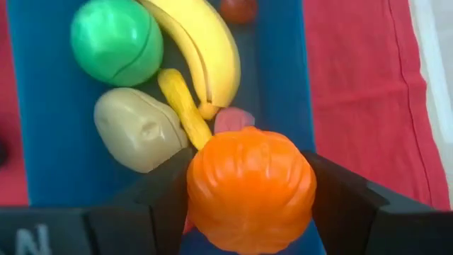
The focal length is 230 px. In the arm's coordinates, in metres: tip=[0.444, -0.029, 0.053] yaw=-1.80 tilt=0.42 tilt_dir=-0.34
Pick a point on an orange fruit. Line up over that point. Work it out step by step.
Orange fruit: pixel (250, 188)
Spot straight below the gripper: (247, 165)
Error right in the image ≈ -0.003 m
Error up in the image ≈ -0.005 m
Image right, in the arm's axes = (cos(yaw), sin(yaw)) = (cos(-1.80), sin(-1.80)) = (-0.227, -0.974)
Image up, in the arm's axes = (-sin(yaw), cos(yaw)) = (0.974, -0.227)
Move = error right × image right + error up × image up = -0.003 × (-0.227, -0.974) + (-0.005) × (0.974, -0.227) = (-0.004, 0.004) m
New position = tip + move = (0.444, -0.029) + (-0.004, 0.004) = (0.440, -0.025) m
Length of the move = √((-0.004)² + 0.004²) = 0.006 m
Lined up already (within 0.02 m)? 0.006 < 0.02, so yes
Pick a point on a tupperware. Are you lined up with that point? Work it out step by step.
Tupperware: pixel (42, 153)
Spot straight below the gripper: (247, 165)
Error right in the image ≈ -0.091 m
Error up in the image ≈ 0.006 m
Image right, in the arm's axes = (cos(yaw), sin(yaw)) = (cos(-1.80), sin(-1.80)) = (-0.227, -0.974)
Image up, in the arm's axes = (-sin(yaw), cos(yaw)) = (0.974, -0.227)
Move = error right × image right + error up × image up = -0.091 × (-0.227, -0.974) + 0.006 × (0.974, -0.227) = (0.027, 0.087) m
New position = tip + move = (0.444, -0.029) + (0.027, 0.087) = (0.471, 0.058) m
Length of the move = √(0.027² + 0.087²) = 0.091 m
Lined up (within 0.02 m)? 0.091 ≥ 0.02, so no
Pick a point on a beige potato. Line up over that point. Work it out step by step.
Beige potato: pixel (138, 130)
Spot straight below the gripper: (247, 165)
Error right in the image ≈ -0.058 m
Error up in the image ≈ 0.017 m
Image right, in the arm's axes = (cos(yaw), sin(yaw)) = (cos(-1.80), sin(-1.80)) = (-0.227, -0.974)
Image up, in the arm's axes = (-sin(yaw), cos(yaw)) = (0.974, -0.227)
Move = error right × image right + error up × image up = -0.058 × (-0.227, -0.974) + 0.017 × (0.974, -0.227) = (0.030, 0.053) m
New position = tip + move = (0.444, -0.029) + (0.030, 0.053) = (0.474, 0.024) m
Length of the move = √(0.030² + 0.053²) = 0.061 m
Lined up already (within 0.02 m)? 0.061 ≥ 0.02, so no
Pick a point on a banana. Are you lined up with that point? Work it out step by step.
Banana: pixel (205, 52)
Spot straight below the gripper: (247, 165)
Error right in the image ≈ -0.021 m
Error up in the image ≈ 0.064 m
Image right, in the arm's axes = (cos(yaw), sin(yaw)) = (cos(-1.80), sin(-1.80)) = (-0.227, -0.974)
Image up, in the arm's axes = (-sin(yaw), cos(yaw)) = (0.974, -0.227)
Move = error right × image right + error up × image up = -0.021 × (-0.227, -0.974) + 0.064 × (0.974, -0.227) = (0.067, 0.006) m
New position = tip + move = (0.444, -0.029) + (0.067, 0.006) = (0.511, -0.023) m
Length of the move = √(0.067² + 0.006²) = 0.067 m
Lined up (within 0.02 m)? 0.067 ≥ 0.02, so no
